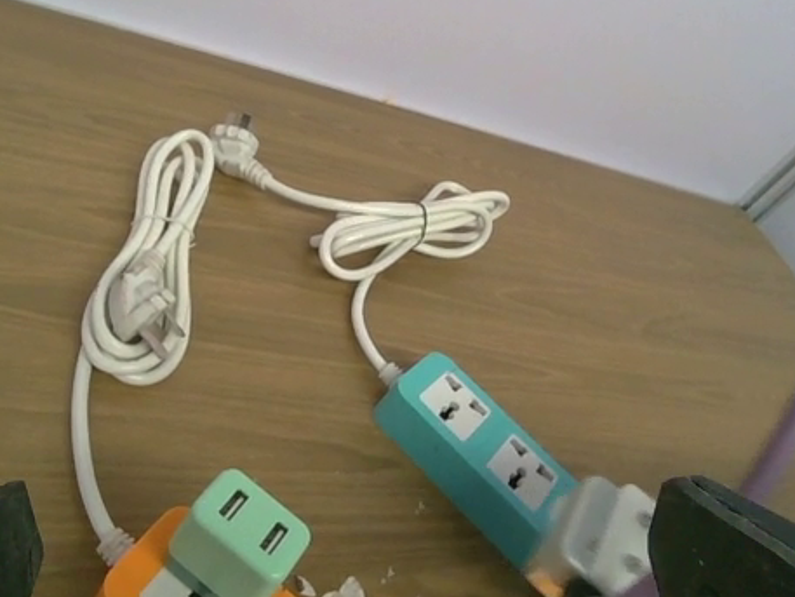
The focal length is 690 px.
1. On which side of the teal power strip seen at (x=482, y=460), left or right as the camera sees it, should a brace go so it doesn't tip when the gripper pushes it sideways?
Right.
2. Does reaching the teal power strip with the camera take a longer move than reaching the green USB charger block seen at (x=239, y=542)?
Yes.
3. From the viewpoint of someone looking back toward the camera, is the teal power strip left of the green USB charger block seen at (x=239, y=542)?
Yes.
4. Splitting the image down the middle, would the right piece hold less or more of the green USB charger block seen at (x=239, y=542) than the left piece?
Less.
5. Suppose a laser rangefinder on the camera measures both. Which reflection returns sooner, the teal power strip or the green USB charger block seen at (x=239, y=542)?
The green USB charger block.
